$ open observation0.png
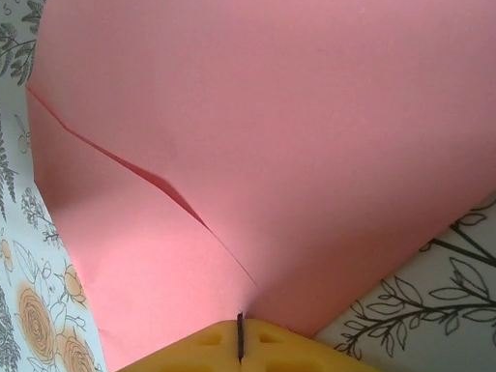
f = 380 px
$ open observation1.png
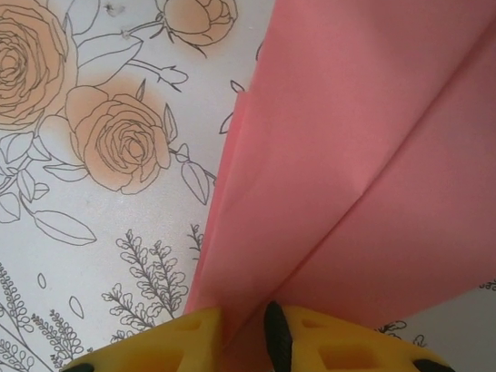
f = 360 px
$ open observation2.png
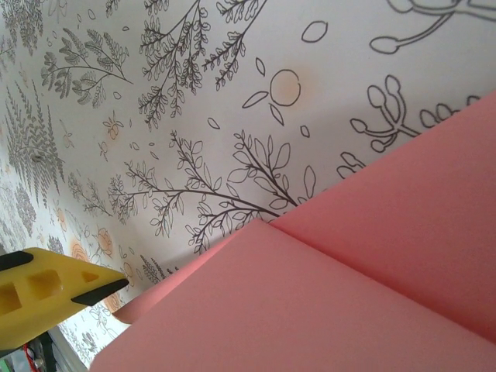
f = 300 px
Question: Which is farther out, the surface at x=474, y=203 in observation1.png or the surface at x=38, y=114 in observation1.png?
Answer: The surface at x=38, y=114 in observation1.png.

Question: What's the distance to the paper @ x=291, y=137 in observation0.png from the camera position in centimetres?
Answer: ~8 centimeters.

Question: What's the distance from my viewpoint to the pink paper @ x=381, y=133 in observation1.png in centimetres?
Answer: ~8 centimeters.

